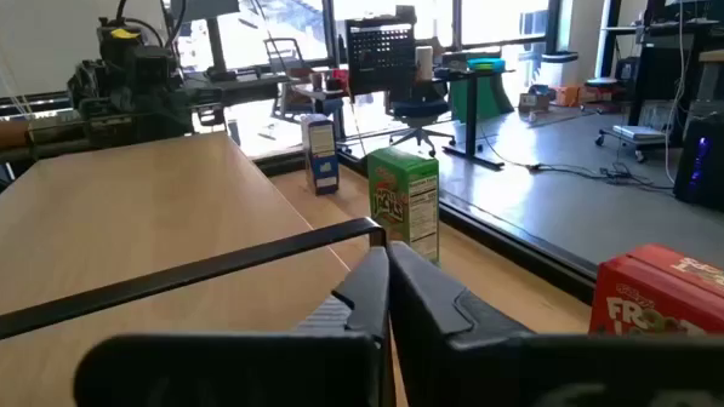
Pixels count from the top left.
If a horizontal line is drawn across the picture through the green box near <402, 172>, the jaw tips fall below it.
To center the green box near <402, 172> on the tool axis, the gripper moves 4 cm right and 6 cm down.
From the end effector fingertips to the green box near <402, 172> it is 28 cm.
